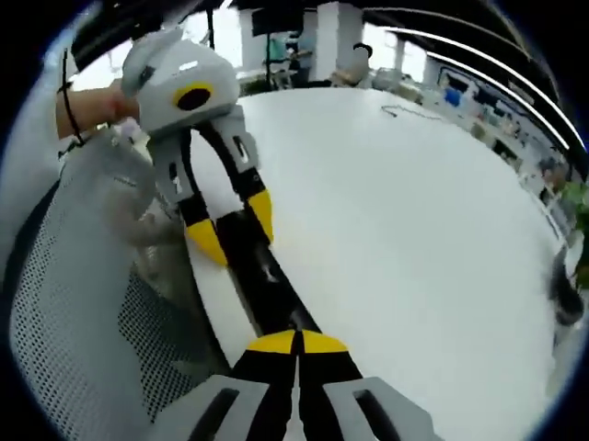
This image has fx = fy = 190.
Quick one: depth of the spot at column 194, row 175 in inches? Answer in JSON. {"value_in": 10.8}
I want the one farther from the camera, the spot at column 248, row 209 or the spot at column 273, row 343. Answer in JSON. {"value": "spot at column 248, row 209"}
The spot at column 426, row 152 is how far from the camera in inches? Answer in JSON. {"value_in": 13.0}
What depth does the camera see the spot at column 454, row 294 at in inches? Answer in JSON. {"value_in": 5.7}
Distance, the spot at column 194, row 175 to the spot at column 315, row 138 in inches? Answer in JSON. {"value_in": 9.0}
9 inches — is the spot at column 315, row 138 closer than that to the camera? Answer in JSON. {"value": false}
